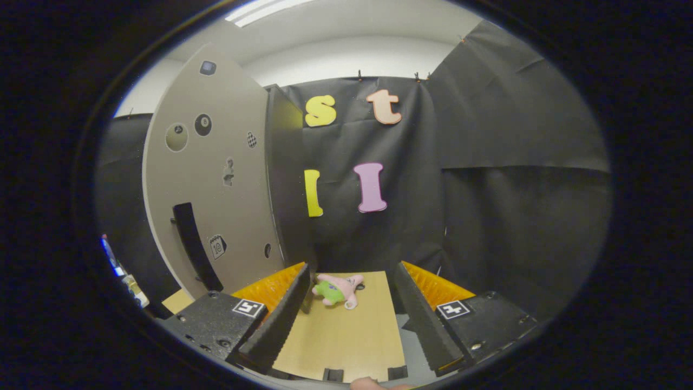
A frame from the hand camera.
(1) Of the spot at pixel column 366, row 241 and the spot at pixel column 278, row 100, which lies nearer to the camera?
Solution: the spot at pixel column 278, row 100
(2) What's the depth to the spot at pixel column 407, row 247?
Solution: around 40.4 inches
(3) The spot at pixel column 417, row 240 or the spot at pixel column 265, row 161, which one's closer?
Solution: the spot at pixel column 265, row 161
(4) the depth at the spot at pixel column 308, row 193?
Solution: around 39.8 inches
